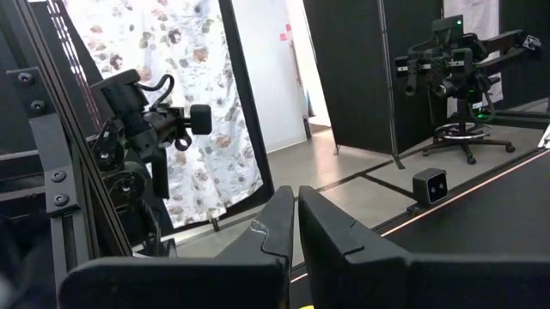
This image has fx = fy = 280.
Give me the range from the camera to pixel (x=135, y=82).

about 454 mm

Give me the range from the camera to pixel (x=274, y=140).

about 3899 mm

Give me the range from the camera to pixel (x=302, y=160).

about 3355 mm

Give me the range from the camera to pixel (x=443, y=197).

about 446 mm

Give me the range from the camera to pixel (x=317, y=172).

about 2909 mm

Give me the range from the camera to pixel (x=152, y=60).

about 1597 mm

